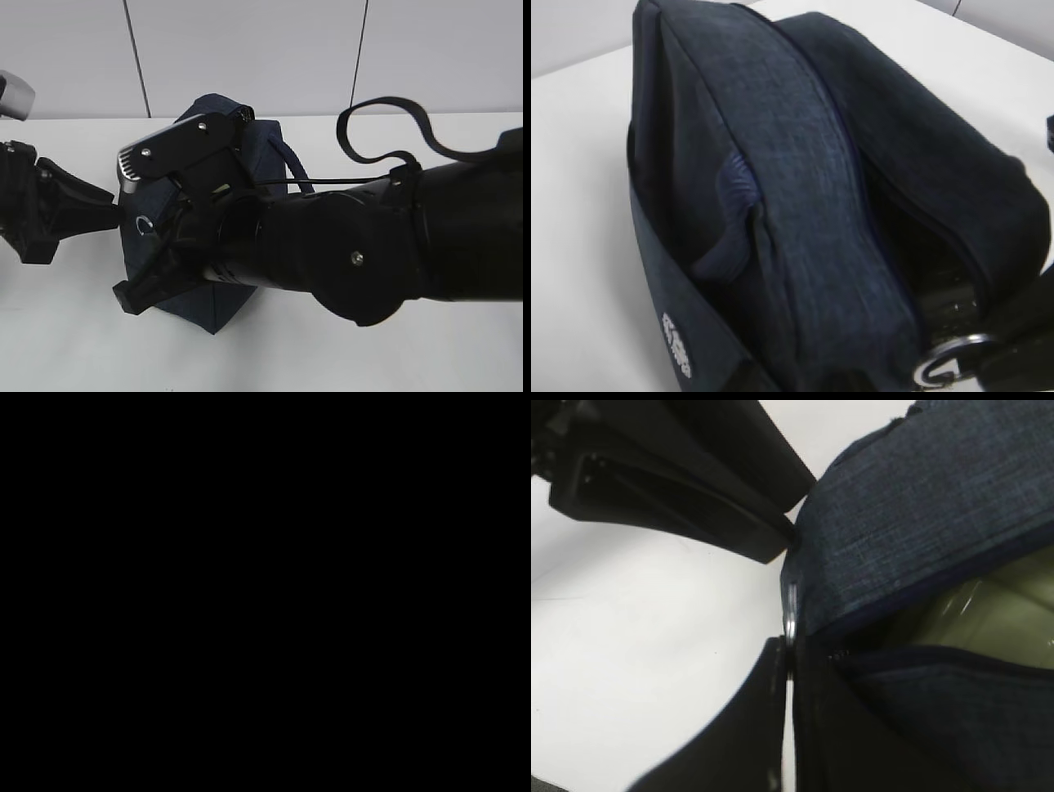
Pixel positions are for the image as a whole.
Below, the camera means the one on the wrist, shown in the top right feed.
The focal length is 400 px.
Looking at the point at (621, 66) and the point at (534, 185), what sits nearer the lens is the point at (534, 185).
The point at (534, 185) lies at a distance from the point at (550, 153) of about 38 millimeters.
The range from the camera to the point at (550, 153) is 360 millimeters.
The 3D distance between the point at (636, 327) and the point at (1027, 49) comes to 723 millimeters.
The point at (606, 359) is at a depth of 250 millimeters.
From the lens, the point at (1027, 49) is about 683 millimeters away.
